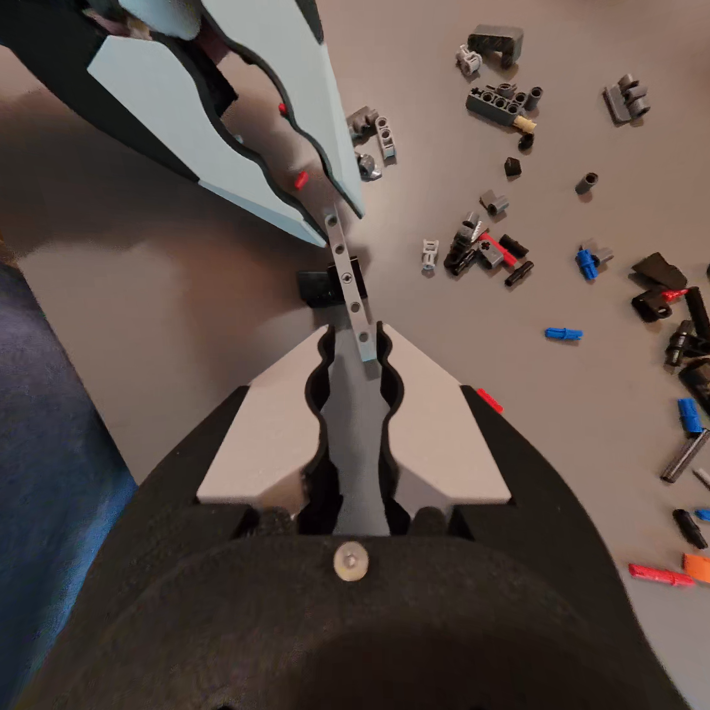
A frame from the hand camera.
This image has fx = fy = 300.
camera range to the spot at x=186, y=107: 11 centimeters
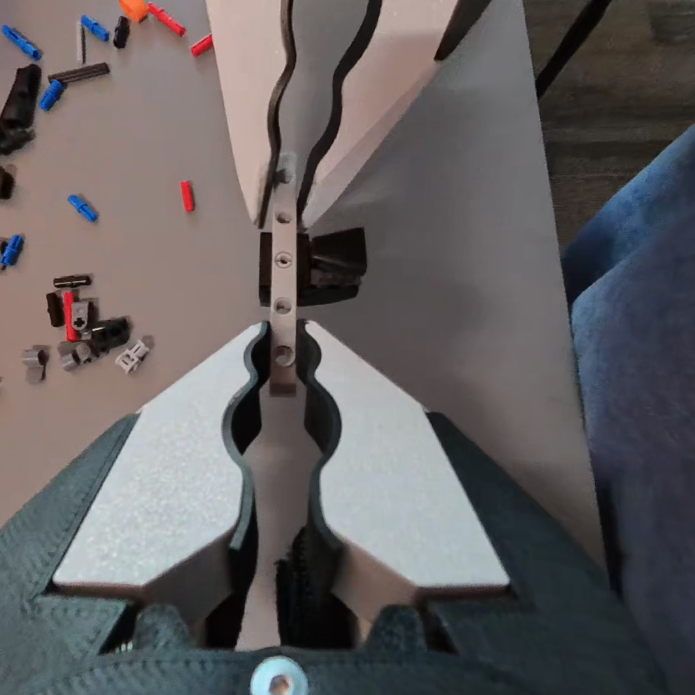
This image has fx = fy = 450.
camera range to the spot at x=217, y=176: 23 centimeters
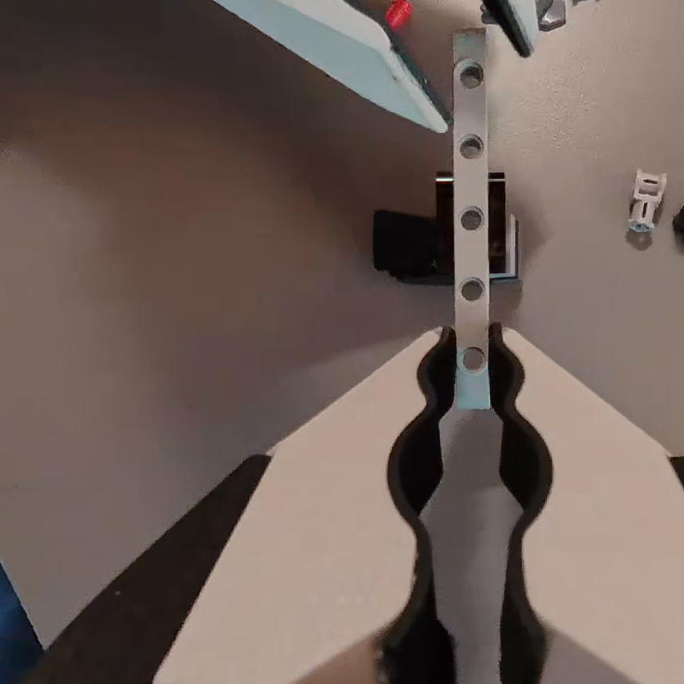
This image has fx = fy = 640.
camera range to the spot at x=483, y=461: 17 centimeters
